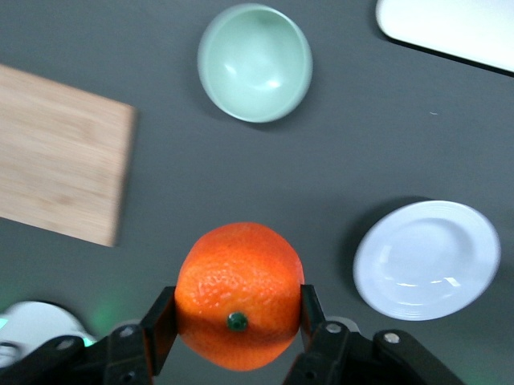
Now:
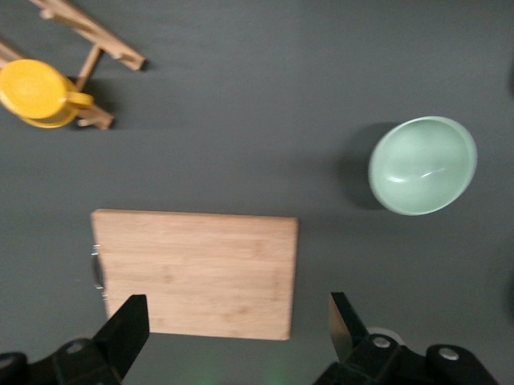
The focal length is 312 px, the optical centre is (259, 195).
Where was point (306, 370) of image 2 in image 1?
[128, 287]
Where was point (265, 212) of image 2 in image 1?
[102, 91]
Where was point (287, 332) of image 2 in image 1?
[111, 238]
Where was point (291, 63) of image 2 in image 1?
out of view
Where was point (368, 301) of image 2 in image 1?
[199, 222]
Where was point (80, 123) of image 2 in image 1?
out of view
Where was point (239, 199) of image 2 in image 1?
[76, 68]
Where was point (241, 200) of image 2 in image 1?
[78, 70]
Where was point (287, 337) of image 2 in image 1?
[110, 243]
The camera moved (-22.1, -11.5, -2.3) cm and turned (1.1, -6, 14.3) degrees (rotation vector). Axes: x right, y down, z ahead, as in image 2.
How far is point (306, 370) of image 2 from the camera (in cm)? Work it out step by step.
In image 1: (128, 287)
Lens distortion: small
With the camera's turn undone = (128, 287) rotated by (-1.1, 6, -14.3) degrees = (190, 315)
Disparity in x = 190 − 306 = -116 px
Pixels from centre = 190 − 259 = -69 px
Depth = (focal length × move right − pixels from centre × move ahead) ÷ disparity = (312 × (-22.1) − (-69) × (-2.3)) ÷ (-116) = (-6895.2 − 158.7) ÷ (-116) = -7053.9 ÷ (-116) = 60.8 cm
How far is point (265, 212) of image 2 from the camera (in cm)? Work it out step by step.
In image 1: (102, 91)
Lens distortion: small
With the camera's turn undone = (102, 91) rotated by (-1.1, 6, -14.3) degrees = (123, 138)
Disparity in x = 123 − 265 = -142 px
Pixels from centre = 123 − 259 = -136 px
Depth = (focal length × move right − pixels from centre × move ahead) ÷ disparity = (312 × (-22.1) − (-136) × (-2.3)) ÷ (-142) = (-6895.2 − 312.8) ÷ (-142) = -7208 ÷ (-142) = 50.8 cm
